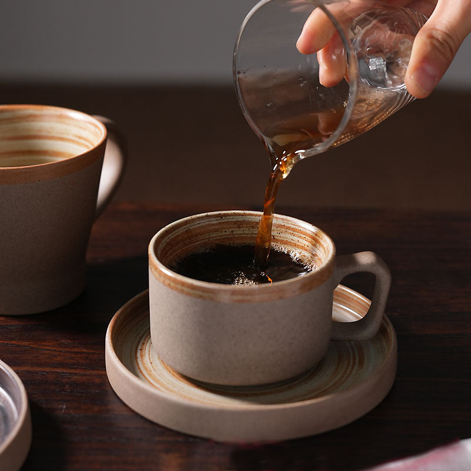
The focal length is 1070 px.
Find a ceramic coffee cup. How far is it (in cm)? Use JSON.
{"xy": [252, 311], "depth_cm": 48.1}
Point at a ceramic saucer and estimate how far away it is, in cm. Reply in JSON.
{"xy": [251, 405], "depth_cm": 49.2}
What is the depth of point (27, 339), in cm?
56.6
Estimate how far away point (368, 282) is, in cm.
62.3
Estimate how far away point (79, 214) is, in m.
0.586
